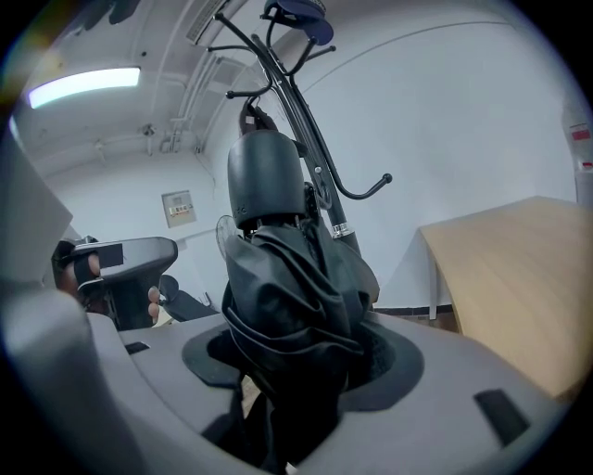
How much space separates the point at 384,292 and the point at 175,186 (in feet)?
10.651

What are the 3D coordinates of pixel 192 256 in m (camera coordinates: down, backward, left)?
(0.288, -1.904, 1.694)

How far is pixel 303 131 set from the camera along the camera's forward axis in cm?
25.2

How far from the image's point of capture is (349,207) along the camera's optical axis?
1.062 meters

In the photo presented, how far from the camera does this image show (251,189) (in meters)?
0.088

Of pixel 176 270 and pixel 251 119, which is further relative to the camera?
pixel 176 270

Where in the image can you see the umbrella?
(287, 307)

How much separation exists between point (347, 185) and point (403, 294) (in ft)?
3.345

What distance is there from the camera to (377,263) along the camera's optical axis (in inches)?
41.60

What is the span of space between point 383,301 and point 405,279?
1.030 feet

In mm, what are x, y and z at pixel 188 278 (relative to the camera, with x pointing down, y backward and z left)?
(624, -1793, 1704)

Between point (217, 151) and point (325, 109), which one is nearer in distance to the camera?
point (325, 109)

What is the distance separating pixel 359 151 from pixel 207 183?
8.448 feet

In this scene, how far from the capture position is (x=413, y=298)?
36.47 inches

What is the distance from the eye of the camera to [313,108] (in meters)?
0.945

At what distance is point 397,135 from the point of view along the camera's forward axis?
27.22 inches

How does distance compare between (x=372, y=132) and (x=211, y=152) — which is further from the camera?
(x=211, y=152)

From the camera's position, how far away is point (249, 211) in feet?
0.289
